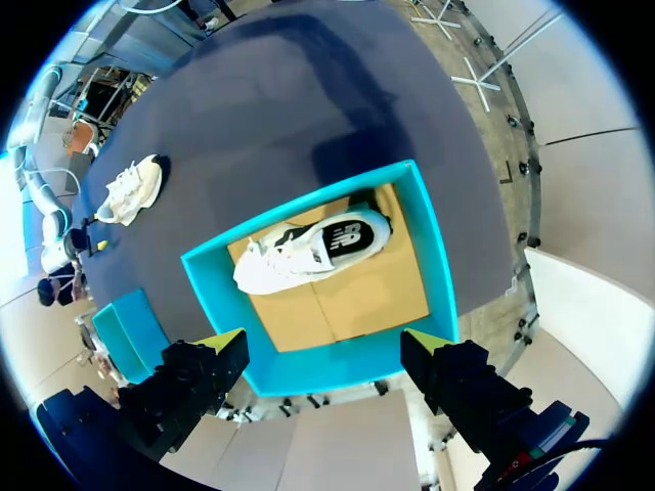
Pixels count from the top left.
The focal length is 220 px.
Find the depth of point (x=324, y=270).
~299 mm
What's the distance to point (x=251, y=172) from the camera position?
~399 mm
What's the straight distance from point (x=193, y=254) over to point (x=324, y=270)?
~205 mm
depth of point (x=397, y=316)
~417 mm
